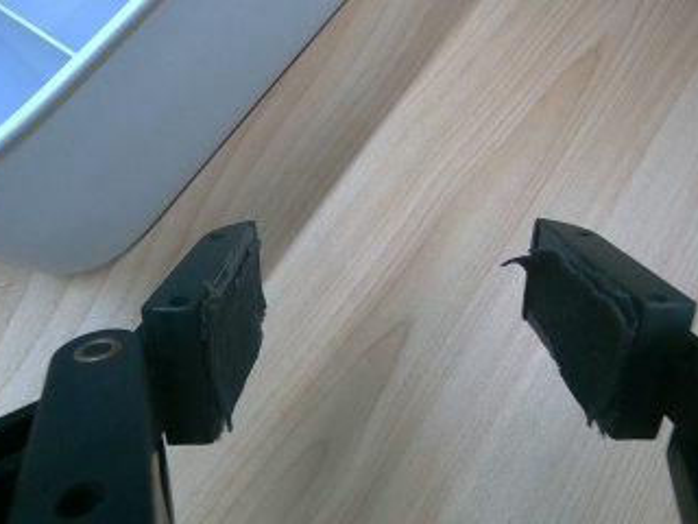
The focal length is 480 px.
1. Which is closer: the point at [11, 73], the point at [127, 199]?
The point at [127, 199].
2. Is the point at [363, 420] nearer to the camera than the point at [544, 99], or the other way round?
The point at [363, 420].
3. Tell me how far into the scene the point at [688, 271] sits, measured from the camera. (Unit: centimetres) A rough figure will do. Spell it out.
Seventeen centimetres.
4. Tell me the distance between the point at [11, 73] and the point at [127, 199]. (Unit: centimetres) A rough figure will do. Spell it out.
Nine centimetres.
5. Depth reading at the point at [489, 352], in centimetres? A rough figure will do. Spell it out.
Sixteen centimetres.
